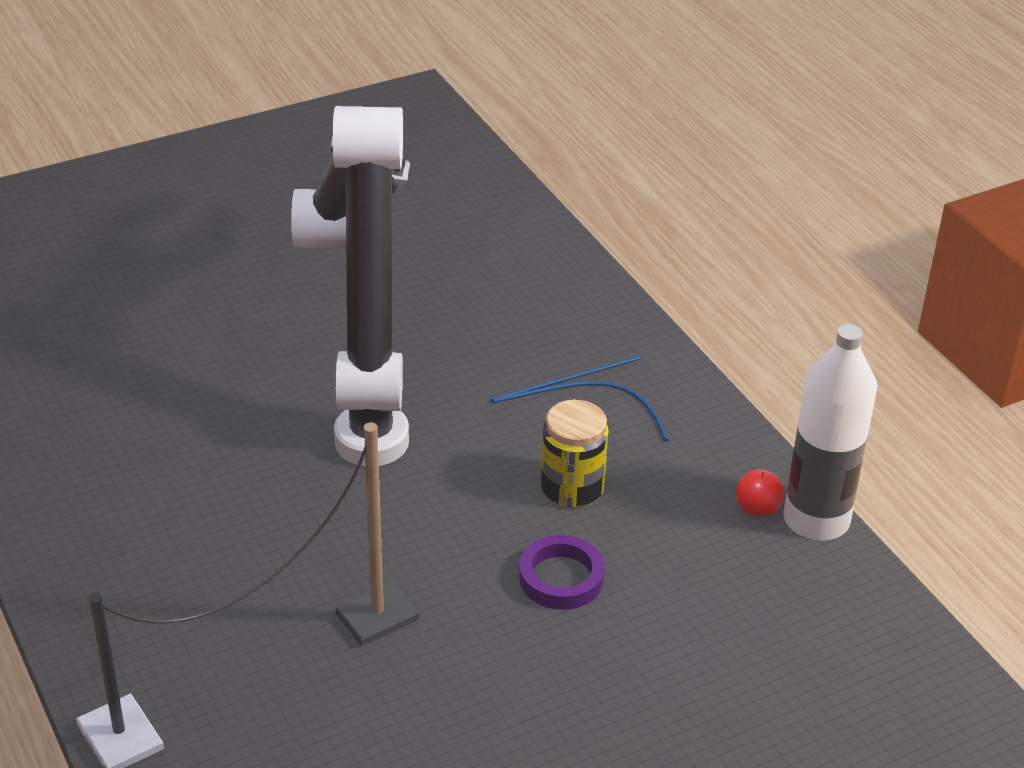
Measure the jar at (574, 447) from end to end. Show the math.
Physical size: about 14.0 cm
Edge pixels: (572, 506), (576, 400)
Apparent size = sqrt((576 - 572)^2 + (506 - 400)^2) = 106 px
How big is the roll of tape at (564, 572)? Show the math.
Physical size: about 10.5 cm
Edge pixels: (519, 572), (603, 572)
Apparent size = 603 - 519 = 84 px
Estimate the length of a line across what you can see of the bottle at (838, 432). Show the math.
Physical size: about 8.7 cm
Edge pixels: (797, 426), (867, 437)
Apparent size = sqrt((867 - 797)^2 + (437 - 426)^2) = 71 px
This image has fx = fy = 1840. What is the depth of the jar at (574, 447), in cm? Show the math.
Depth = focal length * physical size / apparent size = 1840 * 14.0 / 106 = 243.0 cm
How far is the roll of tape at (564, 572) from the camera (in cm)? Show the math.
Depth = focal length * physical size / apparent size = 1840 * 10.5 / 84 = 230.0 cm
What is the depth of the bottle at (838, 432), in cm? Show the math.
Depth = focal length * physical size / apparent size = 1840 * 8.7 / 71 = 225.5 cm
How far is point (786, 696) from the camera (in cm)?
218.4
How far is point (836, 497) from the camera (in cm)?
233.7
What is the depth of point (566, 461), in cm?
236.3
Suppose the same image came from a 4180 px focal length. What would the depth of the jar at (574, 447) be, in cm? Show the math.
Depth = focal length * physical size / apparent size = 4180 * 14.0 / 106 = 552.1 cm
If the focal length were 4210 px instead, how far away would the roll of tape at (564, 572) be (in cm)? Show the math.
Depth = focal length * physical size / apparent size = 4210 * 10.5 / 84 = 526.2 cm
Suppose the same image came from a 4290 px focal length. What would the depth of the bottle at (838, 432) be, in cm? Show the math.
Depth = focal length * physical size / apparent size = 4290 * 8.7 / 71 = 525.7 cm
